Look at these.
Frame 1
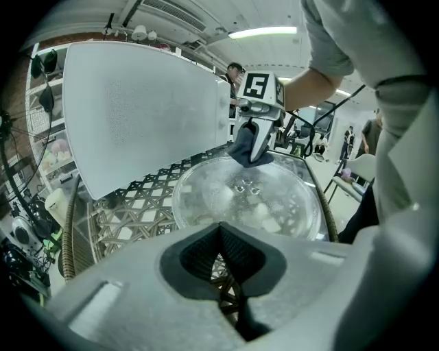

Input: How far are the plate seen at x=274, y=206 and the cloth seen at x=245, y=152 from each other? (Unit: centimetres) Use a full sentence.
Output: Measured point to point, the plate seen at x=274, y=206 and the cloth seen at x=245, y=152 are 12.3 cm apart.
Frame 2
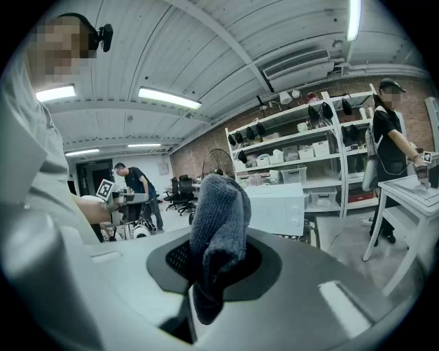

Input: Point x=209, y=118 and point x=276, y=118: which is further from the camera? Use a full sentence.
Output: Between point x=209, y=118 and point x=276, y=118, the one lying at greater depth is point x=209, y=118.
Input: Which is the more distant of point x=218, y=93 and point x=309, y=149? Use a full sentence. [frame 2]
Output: Between point x=218, y=93 and point x=309, y=149, the greater distance from the camera belongs to point x=218, y=93.
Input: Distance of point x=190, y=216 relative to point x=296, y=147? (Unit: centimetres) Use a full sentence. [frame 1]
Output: The real-world distance between point x=296, y=147 and point x=190, y=216 is approximately 132.7 cm.
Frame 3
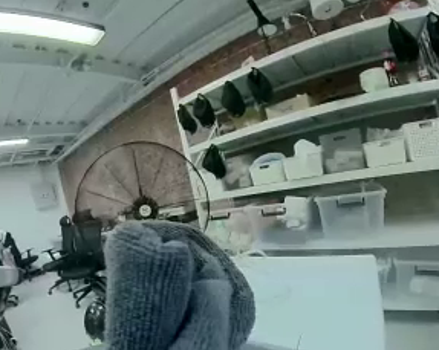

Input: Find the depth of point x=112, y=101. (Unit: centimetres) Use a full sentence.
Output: The range from the camera to point x=112, y=101 is 362.9 cm.
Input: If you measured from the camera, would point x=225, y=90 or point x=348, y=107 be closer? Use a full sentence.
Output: Of point x=225, y=90 and point x=348, y=107, the one in front from the camera's view is point x=348, y=107.
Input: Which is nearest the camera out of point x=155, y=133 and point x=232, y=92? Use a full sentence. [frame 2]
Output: From the camera's viewpoint, the closer of point x=155, y=133 and point x=232, y=92 is point x=232, y=92.
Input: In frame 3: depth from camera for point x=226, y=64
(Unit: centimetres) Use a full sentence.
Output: The camera depth at point x=226, y=64 is 238.8 cm.
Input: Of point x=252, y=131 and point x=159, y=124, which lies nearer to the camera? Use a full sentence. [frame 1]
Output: For point x=252, y=131 versus point x=159, y=124, closer to the camera is point x=159, y=124.
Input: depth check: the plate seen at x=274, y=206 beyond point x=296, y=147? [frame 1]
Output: No
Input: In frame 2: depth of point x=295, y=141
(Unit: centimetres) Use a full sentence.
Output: Looking through the camera, point x=295, y=141 is about 176.5 cm away.
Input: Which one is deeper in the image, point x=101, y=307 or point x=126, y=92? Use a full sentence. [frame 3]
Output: Of the two, point x=126, y=92 and point x=101, y=307, the farther is point x=126, y=92.
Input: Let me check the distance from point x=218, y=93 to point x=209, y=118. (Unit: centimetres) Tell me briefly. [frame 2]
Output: Straight-line distance, point x=218, y=93 to point x=209, y=118: 111.0 cm.
